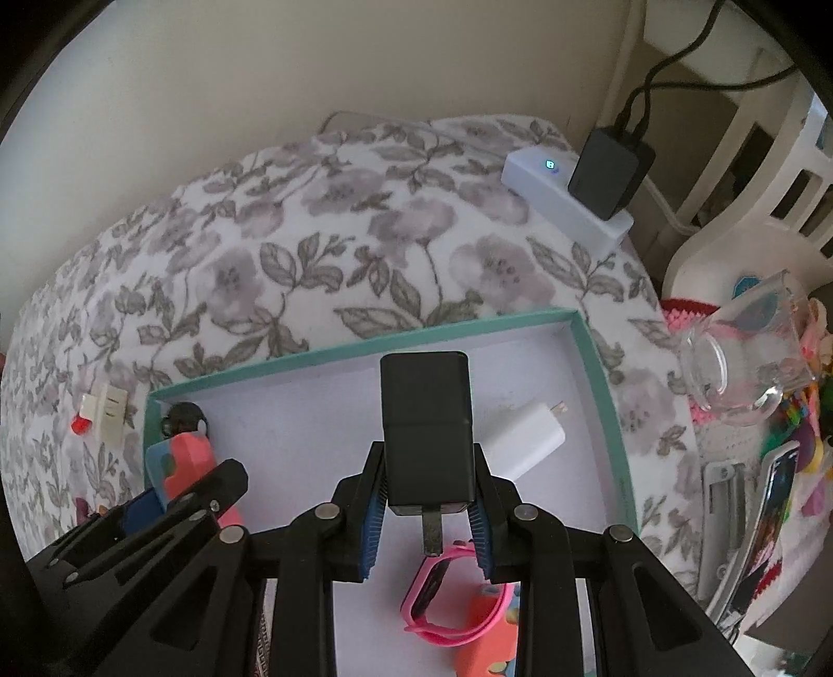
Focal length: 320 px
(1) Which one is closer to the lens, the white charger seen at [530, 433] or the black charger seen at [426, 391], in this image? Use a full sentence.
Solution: Of the white charger seen at [530, 433] and the black charger seen at [426, 391], nearest the camera position is the black charger.
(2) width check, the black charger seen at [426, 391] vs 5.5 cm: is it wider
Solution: No
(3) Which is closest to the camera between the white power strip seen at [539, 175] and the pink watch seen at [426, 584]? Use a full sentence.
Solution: Between the pink watch seen at [426, 584] and the white power strip seen at [539, 175], the nearer to the camera turns out to be the pink watch.
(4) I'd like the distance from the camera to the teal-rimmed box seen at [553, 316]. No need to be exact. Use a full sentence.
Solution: The range from the camera to the teal-rimmed box seen at [553, 316] is 17 cm.
